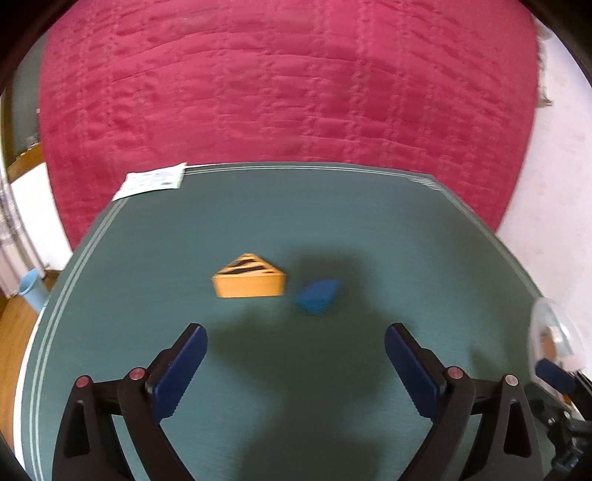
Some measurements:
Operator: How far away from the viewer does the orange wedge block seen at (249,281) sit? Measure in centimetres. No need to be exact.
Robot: 20 centimetres
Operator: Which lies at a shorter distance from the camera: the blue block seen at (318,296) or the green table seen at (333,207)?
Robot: the blue block
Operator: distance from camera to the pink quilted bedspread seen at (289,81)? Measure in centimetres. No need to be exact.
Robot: 38 centimetres
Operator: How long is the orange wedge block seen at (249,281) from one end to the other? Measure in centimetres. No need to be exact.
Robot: 6 centimetres
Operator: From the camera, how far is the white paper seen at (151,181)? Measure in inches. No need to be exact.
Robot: 15 inches
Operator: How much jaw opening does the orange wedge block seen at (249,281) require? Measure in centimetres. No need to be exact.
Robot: 4 centimetres
